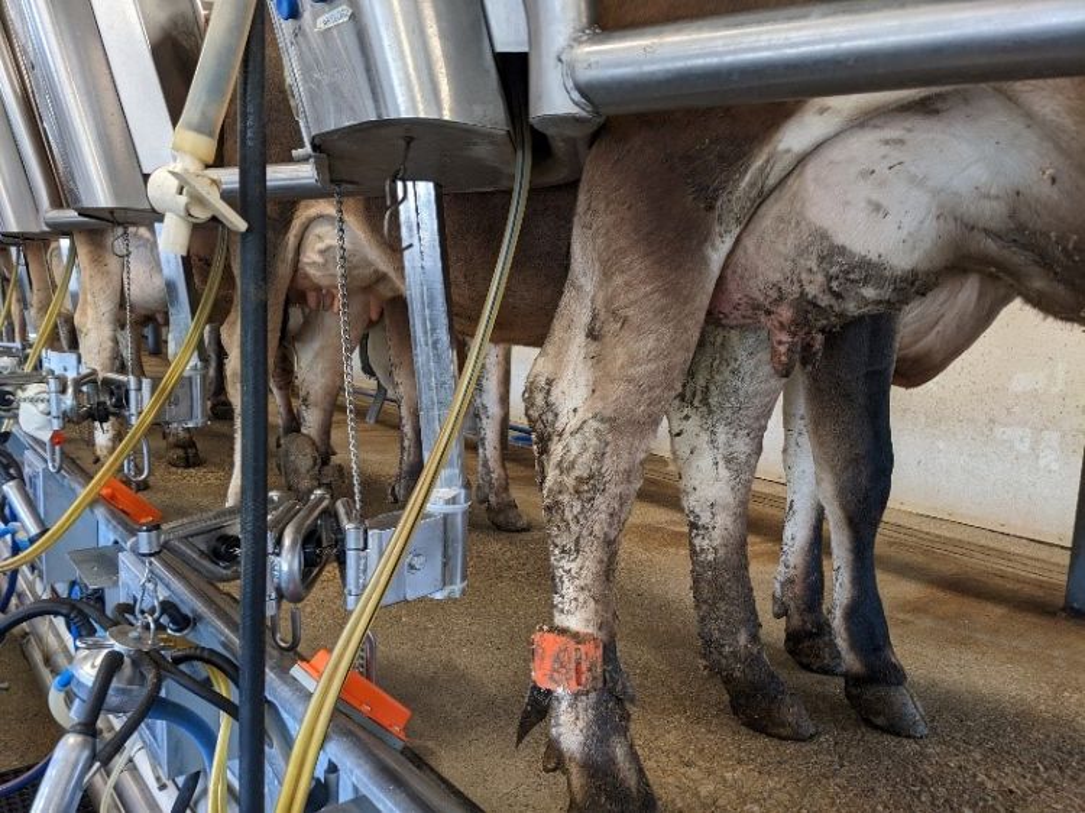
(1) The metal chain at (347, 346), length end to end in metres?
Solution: ~0.3m.
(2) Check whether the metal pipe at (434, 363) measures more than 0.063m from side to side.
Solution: No.
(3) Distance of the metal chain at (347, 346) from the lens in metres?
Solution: ~1.4m.
